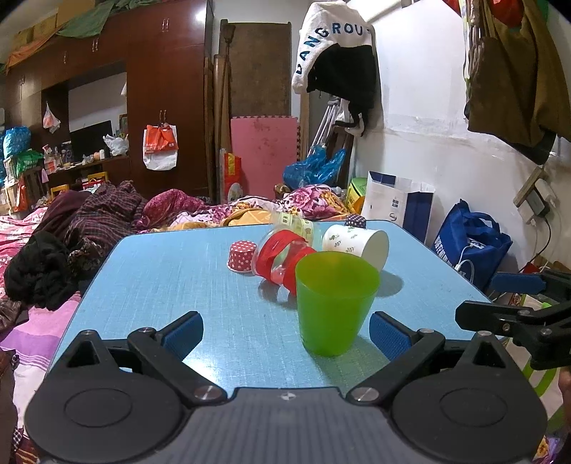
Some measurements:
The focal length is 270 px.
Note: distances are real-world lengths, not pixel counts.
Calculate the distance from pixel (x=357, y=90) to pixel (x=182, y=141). 1.66 m
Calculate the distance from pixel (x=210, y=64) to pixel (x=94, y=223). 2.12 m
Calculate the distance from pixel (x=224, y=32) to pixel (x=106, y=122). 1.61 m
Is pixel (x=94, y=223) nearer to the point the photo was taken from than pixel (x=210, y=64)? yes
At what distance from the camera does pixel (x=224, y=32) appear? 2.09 m
